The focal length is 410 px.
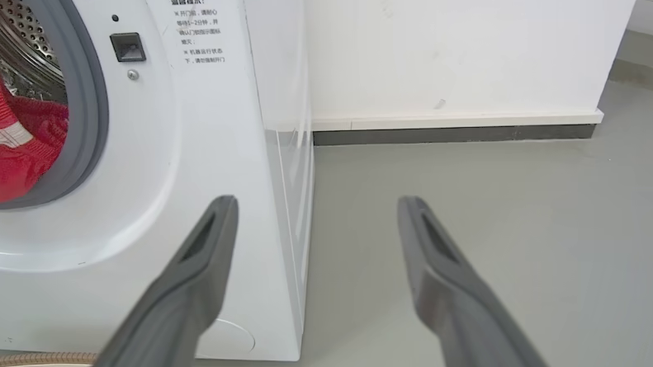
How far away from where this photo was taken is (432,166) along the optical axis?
0.949m

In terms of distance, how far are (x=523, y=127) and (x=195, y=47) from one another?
89.8cm

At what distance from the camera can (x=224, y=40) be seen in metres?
0.281

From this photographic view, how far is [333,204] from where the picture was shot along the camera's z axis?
868mm

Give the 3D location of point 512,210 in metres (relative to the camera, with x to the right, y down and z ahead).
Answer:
(0.369, 0.054, 0.828)

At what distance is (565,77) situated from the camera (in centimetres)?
91.4

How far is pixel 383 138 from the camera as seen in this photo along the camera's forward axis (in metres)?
1.021

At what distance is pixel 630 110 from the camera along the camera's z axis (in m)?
1.092

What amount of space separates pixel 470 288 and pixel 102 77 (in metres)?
0.339

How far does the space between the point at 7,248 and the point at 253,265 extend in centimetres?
29.6

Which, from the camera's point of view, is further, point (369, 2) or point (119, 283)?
point (369, 2)

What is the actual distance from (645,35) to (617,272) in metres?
0.974

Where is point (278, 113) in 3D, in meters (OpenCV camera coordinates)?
(-0.049, -0.072, 0.412)

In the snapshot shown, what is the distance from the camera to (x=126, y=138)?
359 millimetres

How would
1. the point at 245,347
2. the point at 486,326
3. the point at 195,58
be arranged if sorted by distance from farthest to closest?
the point at 245,347
the point at 195,58
the point at 486,326

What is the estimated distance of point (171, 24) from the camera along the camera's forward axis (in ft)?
0.899

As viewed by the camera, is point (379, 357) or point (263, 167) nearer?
point (263, 167)

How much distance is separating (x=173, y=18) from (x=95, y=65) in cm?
9.4

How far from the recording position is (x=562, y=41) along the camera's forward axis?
86.5cm

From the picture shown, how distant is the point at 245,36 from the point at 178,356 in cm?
25.2

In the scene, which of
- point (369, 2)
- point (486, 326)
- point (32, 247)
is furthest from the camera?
point (369, 2)

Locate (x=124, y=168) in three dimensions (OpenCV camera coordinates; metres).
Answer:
(-0.193, -0.015, 0.380)
